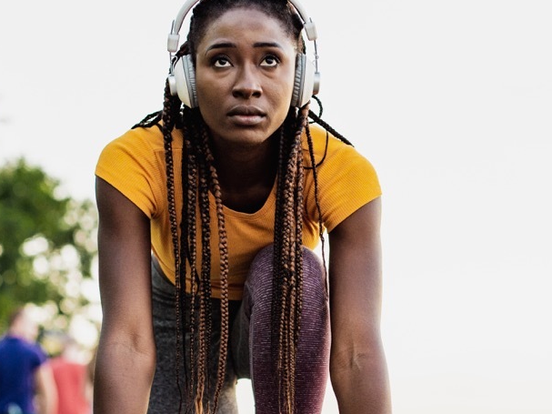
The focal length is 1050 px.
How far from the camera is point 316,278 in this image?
8.94 feet

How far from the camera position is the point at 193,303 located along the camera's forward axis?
9.54ft

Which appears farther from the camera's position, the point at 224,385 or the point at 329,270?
the point at 224,385

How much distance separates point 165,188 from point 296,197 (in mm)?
360

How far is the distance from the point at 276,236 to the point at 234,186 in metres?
0.31

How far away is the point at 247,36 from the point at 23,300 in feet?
91.1

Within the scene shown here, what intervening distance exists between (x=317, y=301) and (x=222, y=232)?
36 cm

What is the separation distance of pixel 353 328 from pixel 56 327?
31796mm

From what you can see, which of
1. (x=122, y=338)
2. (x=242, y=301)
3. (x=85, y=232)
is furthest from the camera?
(x=85, y=232)

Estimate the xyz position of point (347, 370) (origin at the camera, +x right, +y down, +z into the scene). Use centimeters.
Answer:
(17, 39, 251)

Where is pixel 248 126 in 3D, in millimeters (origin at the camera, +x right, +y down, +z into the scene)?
(-70, -207, 2709)

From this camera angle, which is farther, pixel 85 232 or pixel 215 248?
pixel 85 232

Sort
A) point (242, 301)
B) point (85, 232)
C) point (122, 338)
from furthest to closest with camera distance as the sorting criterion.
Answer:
point (85, 232) → point (242, 301) → point (122, 338)

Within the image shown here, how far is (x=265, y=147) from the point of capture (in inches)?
115

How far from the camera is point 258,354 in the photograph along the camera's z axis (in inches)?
105

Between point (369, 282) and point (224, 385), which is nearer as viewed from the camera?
point (369, 282)

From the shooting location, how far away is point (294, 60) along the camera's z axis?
281 cm

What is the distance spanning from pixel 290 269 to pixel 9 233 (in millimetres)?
26915

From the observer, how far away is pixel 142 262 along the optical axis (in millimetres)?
2651

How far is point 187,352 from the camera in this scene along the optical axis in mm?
3095

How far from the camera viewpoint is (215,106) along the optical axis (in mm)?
2730

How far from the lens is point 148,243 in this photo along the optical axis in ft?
8.90

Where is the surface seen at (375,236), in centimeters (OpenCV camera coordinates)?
(26, 8, 270)
